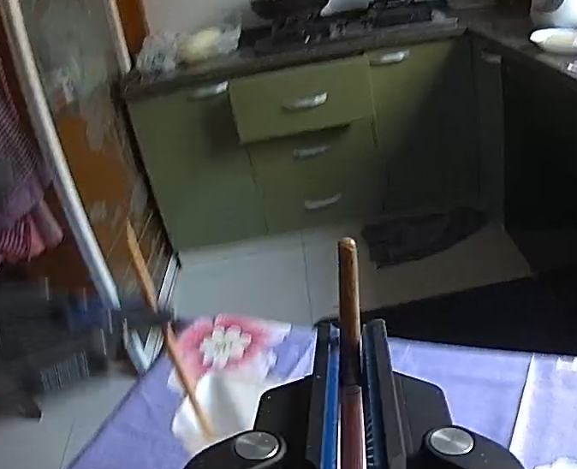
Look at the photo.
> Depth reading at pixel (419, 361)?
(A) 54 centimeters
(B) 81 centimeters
(A)
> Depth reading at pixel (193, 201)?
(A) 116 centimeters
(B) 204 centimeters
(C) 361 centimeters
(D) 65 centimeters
(B)
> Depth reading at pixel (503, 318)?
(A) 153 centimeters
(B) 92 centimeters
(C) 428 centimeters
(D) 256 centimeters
(A)
